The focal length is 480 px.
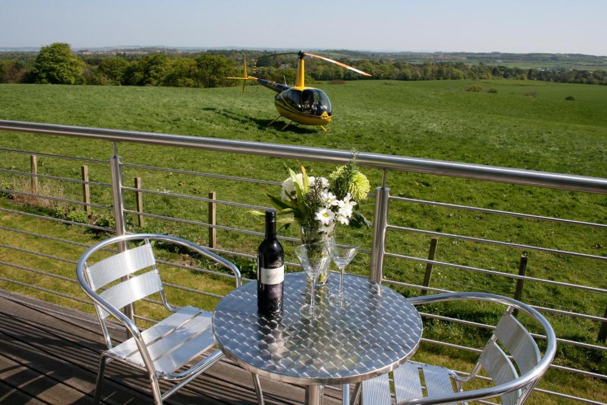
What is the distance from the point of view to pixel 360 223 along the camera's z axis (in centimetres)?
175

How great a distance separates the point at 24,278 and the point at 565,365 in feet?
24.4

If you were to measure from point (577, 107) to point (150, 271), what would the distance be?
160ft

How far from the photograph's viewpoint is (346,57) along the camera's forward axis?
4878cm

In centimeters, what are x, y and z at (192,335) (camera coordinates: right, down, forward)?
(-51, 61, 219)

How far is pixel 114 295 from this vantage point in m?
2.19

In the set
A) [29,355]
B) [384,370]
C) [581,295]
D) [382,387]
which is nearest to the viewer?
[384,370]

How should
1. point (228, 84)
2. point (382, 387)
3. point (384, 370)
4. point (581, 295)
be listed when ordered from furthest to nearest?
point (228, 84)
point (581, 295)
point (382, 387)
point (384, 370)

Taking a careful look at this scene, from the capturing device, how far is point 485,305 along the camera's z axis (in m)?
7.90

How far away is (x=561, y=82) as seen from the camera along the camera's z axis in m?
50.9

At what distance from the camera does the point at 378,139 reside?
106ft

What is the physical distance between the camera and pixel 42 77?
4628 centimetres

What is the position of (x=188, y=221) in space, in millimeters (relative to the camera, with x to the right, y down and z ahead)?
(-699, 116, 2912)

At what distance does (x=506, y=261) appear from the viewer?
12.1 m

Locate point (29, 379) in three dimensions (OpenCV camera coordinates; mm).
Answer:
(-1427, 923, 2486)

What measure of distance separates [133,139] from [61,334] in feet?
4.25

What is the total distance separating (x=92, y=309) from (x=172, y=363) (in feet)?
14.0

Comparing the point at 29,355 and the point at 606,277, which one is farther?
the point at 606,277

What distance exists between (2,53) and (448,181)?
47216 mm

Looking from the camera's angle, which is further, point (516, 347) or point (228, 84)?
point (228, 84)

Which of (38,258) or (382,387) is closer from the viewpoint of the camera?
(382,387)

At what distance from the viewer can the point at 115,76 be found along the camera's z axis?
156ft

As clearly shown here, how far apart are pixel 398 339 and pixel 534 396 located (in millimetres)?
3637
